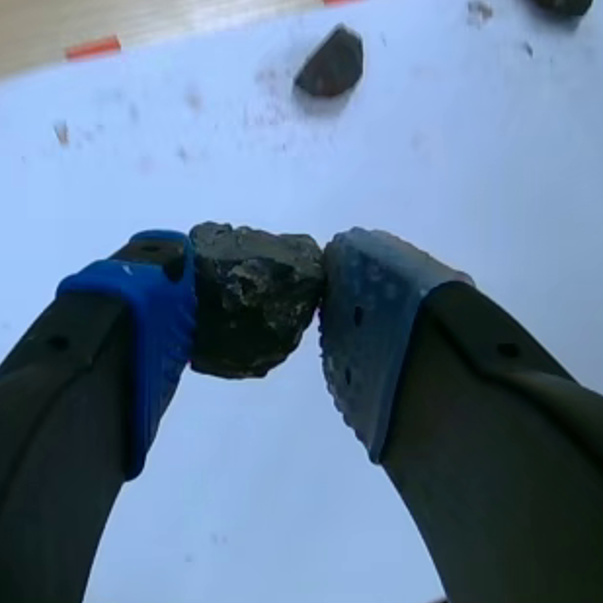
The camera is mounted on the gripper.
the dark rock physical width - 23 mm
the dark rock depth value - 143 mm
